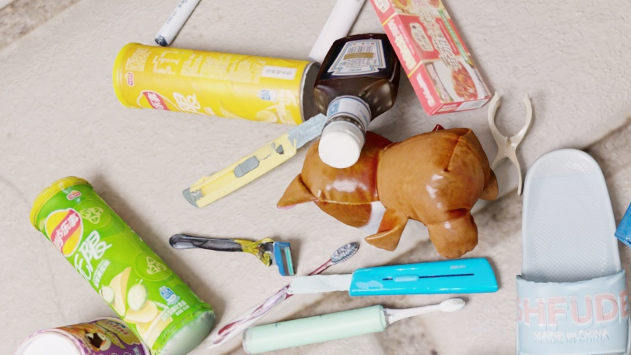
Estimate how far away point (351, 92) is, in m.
0.651
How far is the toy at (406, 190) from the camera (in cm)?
67.5
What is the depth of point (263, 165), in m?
0.725
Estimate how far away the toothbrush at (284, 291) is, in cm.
72.0
